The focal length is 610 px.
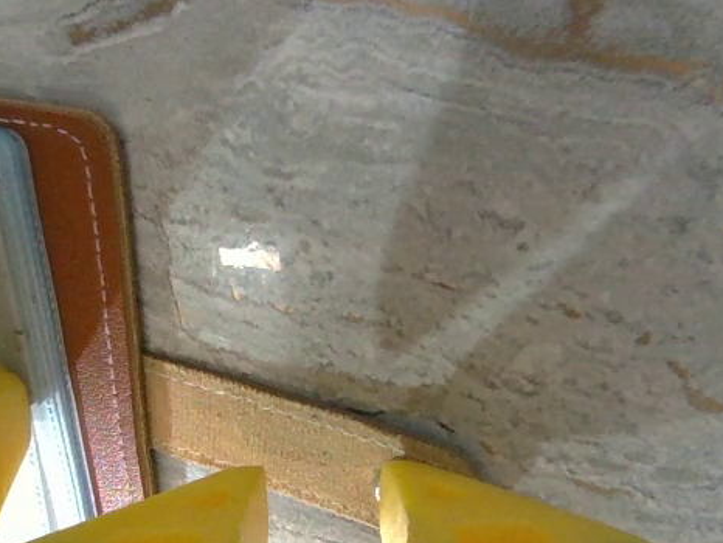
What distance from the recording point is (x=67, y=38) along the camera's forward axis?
0.079m

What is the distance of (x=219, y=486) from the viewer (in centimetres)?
8.1

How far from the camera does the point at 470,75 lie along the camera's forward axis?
6.9cm

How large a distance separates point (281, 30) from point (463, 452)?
66 millimetres

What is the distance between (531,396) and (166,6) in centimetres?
7.1

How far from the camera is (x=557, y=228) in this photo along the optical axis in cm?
7.4

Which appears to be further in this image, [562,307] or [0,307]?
[0,307]

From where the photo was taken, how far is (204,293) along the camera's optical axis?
93 mm

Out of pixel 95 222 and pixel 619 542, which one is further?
pixel 95 222

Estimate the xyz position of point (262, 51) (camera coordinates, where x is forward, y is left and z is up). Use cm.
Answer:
(7.3, 1.2, 2.7)

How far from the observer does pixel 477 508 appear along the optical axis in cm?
7.5

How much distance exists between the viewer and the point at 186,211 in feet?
0.285

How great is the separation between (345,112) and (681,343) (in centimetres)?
5.0

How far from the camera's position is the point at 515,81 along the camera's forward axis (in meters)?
0.068

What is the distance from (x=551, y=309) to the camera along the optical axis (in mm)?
79

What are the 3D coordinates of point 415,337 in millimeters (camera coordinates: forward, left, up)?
(87, -7, -9)

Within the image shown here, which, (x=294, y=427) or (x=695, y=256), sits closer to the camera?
(x=695, y=256)

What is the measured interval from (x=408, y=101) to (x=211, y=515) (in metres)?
0.055

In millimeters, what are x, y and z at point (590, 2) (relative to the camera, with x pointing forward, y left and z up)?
(63, -23, 28)

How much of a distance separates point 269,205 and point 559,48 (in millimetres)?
41
